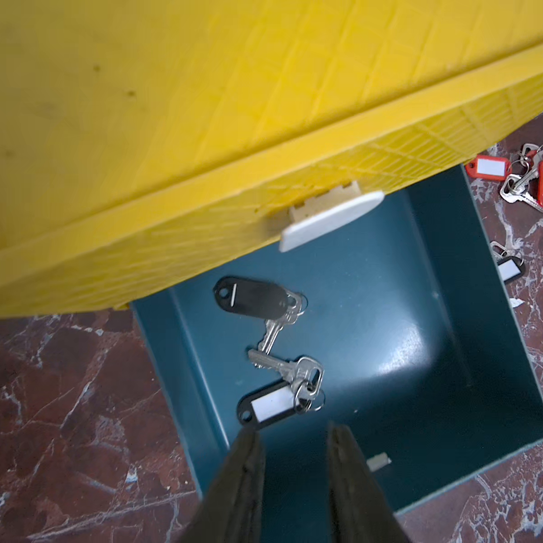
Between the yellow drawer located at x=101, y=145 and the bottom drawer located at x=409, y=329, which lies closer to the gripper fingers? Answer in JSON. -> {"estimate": "yellow drawer"}
